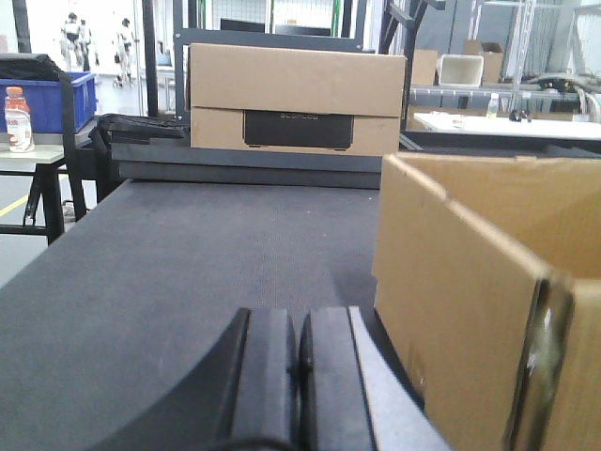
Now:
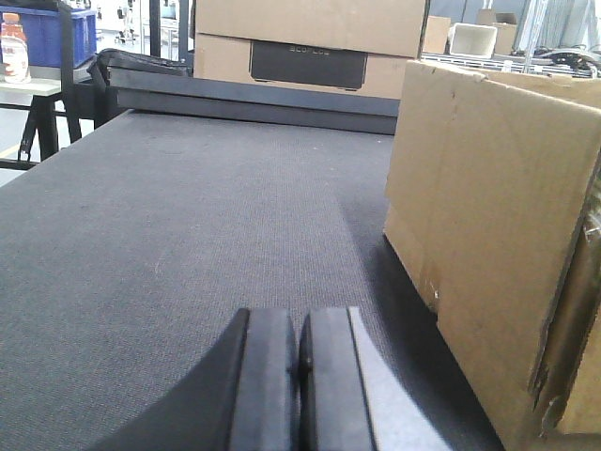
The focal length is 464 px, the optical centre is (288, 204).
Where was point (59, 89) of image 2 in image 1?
[62, 156]
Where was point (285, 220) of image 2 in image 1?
[281, 298]
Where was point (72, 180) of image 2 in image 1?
[80, 267]
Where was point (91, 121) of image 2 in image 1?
[93, 182]
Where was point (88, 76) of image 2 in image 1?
[89, 140]
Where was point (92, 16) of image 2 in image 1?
[91, 80]
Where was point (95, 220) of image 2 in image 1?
[103, 312]
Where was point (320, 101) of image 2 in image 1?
[311, 161]
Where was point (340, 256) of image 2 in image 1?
hidden
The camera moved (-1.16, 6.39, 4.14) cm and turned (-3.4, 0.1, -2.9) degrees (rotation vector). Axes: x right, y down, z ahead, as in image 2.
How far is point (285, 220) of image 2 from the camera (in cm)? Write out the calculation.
Same point in image 1: (281, 298)
Lens distortion: small
Corrected for the turn = (281, 298) rotated by (3.4, -0.1, 2.9) degrees = (276, 269)
Disparity in y = 269 - 220 = 49 px
Pixels from centre = 269 - 204 = 65 px
Depth = (focal length · move down - pixels from centre · move ahead) / disparity = (464 · 6.39 - 65 · 4.14) / 49 = (2964.96 - 269.1) / 49 = 2695.86 / 49 = 55.0 cm
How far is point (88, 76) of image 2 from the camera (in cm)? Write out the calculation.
Same point in image 1: (89, 140)
Lens distortion: small
Corrected for the turn = (89, 140) rotated by (3.4, -0.1, 2.9) degrees = (90, 101)
Disparity in y = 101 - 76 = 25 px
Pixels from centre = 101 - 204 = -103 px
Depth = (focal length · move down - pixels from centre · move ahead) / disparity = (464 · 6.39 - (-103) · 4.14) / 25 = (2964.96 - (-426.42)) / 25 = 3391.38 / 25 = 135.7 cm
